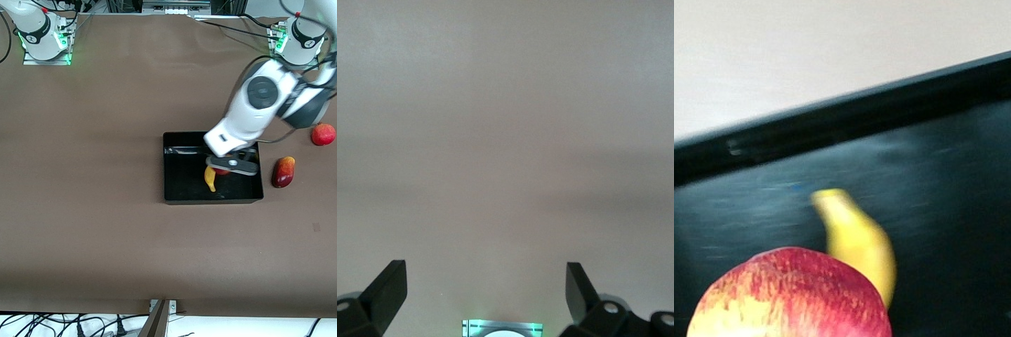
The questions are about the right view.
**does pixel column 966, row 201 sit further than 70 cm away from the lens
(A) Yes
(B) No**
(B) No

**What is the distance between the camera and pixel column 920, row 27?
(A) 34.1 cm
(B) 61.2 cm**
(A) 34.1 cm

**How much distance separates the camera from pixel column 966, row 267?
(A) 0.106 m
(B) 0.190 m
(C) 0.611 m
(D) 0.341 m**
(D) 0.341 m

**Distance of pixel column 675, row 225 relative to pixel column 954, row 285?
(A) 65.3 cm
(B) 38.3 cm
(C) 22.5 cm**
(C) 22.5 cm

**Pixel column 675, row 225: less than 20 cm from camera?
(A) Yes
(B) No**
(B) No

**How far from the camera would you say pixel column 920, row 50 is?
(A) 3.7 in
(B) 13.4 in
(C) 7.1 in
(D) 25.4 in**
(B) 13.4 in

